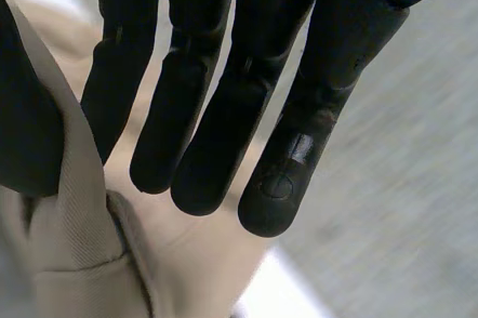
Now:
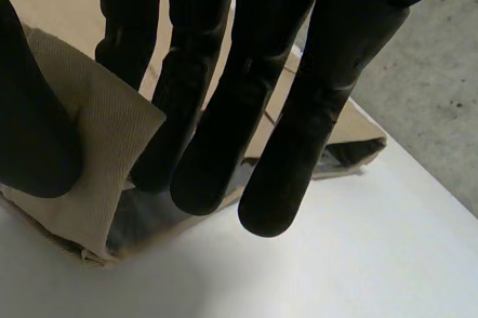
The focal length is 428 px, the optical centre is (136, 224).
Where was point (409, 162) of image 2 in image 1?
[290, 280]
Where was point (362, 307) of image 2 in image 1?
out of view
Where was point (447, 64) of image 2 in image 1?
[324, 190]
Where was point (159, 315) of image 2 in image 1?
out of view
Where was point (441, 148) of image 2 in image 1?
[317, 266]
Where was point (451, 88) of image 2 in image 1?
[327, 212]
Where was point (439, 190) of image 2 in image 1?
[314, 310]
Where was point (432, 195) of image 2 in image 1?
out of view
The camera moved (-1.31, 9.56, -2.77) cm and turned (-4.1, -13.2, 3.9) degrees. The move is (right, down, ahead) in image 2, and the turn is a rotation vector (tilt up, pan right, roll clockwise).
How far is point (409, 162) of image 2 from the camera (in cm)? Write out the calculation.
In image 1: (290, 280)
Lens distortion: small
With the camera's turn undone = (290, 280) rotated by (4.1, 13.2, -3.9) degrees = (415, 238)
Disparity in y = 238 - 162 = 76 px
Pixels from centre = 238 - 224 = 14 px
Depth = (focal length · move down - pixels from centre · move ahead) / disparity = (428 · 9.56 - 14 · (-2.77)) / 76 = (4091.68 - (-38.78)) / 76 = 4130.46 / 76 = 54.3 cm
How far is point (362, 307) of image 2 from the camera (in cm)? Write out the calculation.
In image 1: out of view, so can't triangulate
Depth ≈ 22.1 cm
